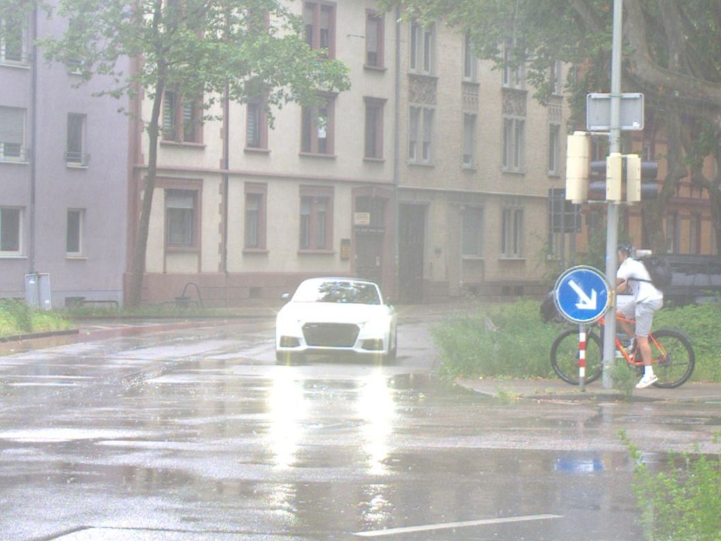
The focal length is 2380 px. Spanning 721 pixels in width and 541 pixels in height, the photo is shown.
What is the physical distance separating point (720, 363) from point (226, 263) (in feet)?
148

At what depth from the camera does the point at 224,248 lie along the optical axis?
250 ft

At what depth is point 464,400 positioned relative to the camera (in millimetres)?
27675

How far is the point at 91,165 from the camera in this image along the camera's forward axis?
70.4 m

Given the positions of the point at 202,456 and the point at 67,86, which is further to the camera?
the point at 67,86

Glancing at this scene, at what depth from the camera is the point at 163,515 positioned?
13.0 meters

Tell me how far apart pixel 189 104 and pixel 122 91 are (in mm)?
10283

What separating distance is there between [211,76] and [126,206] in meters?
8.65

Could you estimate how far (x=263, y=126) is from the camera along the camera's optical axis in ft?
257

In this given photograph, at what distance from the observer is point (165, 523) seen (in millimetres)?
12546

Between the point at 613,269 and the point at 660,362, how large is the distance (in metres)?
3.14

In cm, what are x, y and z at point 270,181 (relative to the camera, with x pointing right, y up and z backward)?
(-296, 290, -7853)

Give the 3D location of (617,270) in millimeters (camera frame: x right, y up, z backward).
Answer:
(2984, 7, -27778)

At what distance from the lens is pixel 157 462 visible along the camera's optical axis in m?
16.0

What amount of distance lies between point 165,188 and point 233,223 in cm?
398

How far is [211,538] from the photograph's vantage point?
1214 cm

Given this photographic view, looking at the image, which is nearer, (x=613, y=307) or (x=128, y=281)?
(x=613, y=307)

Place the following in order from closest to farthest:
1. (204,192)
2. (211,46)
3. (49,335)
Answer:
(49,335), (211,46), (204,192)

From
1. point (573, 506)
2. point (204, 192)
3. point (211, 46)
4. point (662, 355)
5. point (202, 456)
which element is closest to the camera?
point (202, 456)

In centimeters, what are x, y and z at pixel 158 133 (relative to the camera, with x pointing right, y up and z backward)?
(-619, 419, -7306)

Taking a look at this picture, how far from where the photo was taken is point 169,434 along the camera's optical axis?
1907 cm

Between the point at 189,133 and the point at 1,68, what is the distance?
9.69 metres

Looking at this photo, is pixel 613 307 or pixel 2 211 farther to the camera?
pixel 2 211
